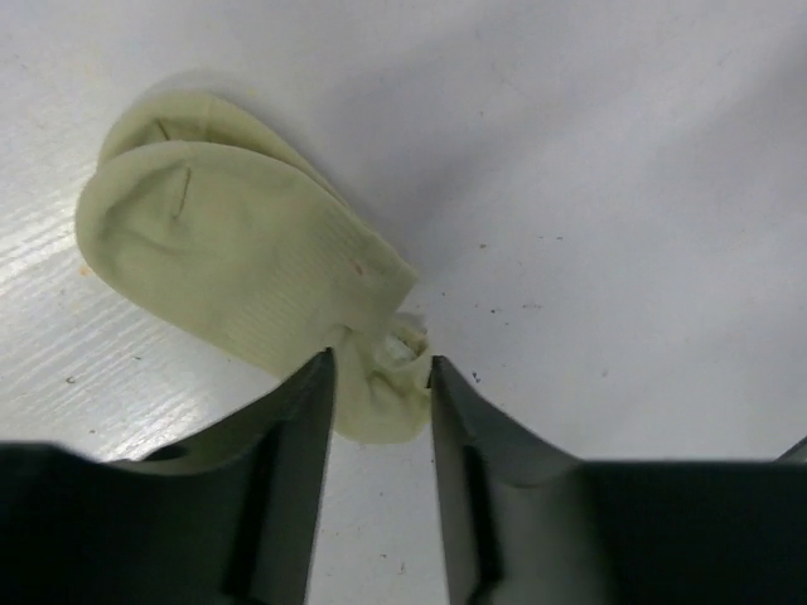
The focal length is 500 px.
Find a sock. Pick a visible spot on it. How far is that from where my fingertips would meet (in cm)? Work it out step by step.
Where the fingertips would meet: pixel (382, 364), depth ≈ 14.9 cm
Sock: pixel (214, 236), depth ≈ 17.9 cm
Ahead = object depth - fingertip depth = 17.9 - 14.9 = 3.0 cm
Right of the fingertips ≈ -6.2 cm
Down from the fingertips ≈ -4.3 cm
Straight-line distance = sqrt(ahead^2 + right^2 + down^2) = sqrt(3.0^2 + (-6.2)^2 + (-4.3)^2) = 8.1 cm
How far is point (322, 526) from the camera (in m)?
0.234
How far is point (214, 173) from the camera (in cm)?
17.0
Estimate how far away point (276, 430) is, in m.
0.086
